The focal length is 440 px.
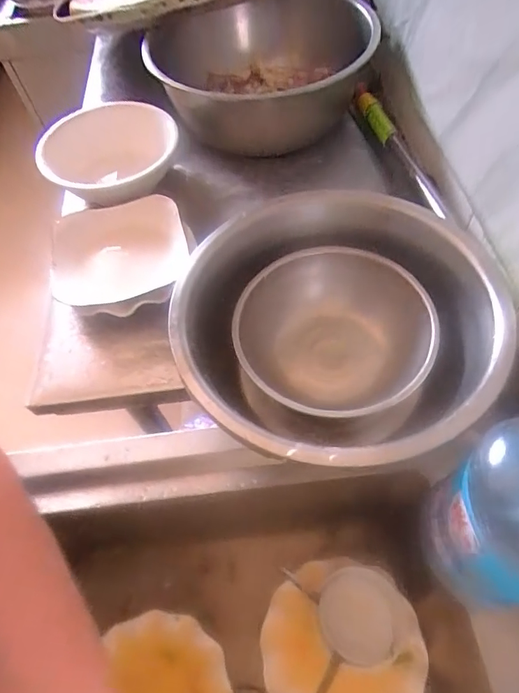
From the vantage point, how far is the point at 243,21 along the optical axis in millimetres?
795

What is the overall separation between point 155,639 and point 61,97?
1260 millimetres

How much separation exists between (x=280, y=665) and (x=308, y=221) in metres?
0.57

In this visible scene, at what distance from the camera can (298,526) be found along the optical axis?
0.68 metres

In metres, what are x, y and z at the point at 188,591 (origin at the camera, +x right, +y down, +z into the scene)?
(-0.107, 0.370, 0.670)

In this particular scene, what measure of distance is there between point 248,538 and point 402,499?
0.24 m

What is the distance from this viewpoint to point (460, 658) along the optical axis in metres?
0.58

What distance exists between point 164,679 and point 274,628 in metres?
0.16

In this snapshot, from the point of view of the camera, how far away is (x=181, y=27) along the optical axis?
2.665ft

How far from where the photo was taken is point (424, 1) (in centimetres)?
66.9

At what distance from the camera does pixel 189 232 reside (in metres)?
0.65

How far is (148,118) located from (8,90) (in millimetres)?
1522

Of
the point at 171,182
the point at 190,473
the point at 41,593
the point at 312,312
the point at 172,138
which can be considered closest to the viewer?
the point at 41,593

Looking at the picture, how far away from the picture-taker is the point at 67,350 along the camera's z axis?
0.59 meters

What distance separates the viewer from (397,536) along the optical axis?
0.64 metres

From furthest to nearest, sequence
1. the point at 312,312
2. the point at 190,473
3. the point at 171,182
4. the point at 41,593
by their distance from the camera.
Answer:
the point at 171,182 → the point at 312,312 → the point at 190,473 → the point at 41,593

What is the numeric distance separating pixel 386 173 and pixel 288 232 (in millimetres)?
284

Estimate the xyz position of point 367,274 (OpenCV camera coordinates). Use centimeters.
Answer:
(13.4, -9.0, 55.0)

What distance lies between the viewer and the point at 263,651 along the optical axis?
590mm

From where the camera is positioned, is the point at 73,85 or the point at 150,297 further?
the point at 73,85

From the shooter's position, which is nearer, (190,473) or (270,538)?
(190,473)

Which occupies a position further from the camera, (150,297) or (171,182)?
(171,182)

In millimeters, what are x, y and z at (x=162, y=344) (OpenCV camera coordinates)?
(-129, -3, 592)
